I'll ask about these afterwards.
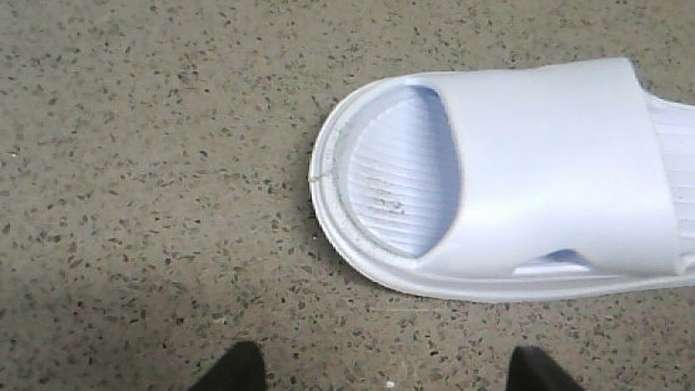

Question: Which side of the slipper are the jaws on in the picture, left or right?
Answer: left

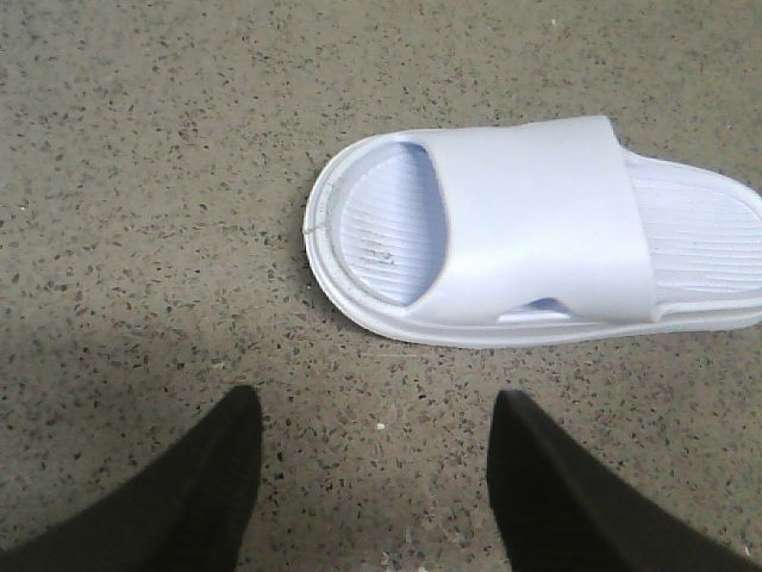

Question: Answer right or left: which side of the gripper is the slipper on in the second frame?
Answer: right

